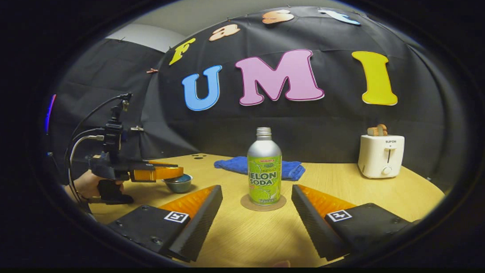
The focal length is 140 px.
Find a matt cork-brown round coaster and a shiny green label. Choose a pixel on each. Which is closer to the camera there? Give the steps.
Matt cork-brown round coaster: pixel (246, 202), depth ≈ 28.4 cm
Shiny green label: pixel (264, 167), depth ≈ 25.2 cm
Compare the depths: 25.2 < 28.4
Answer: shiny green label
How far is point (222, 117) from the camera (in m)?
0.706
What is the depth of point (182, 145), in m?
0.853
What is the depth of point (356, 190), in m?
0.263
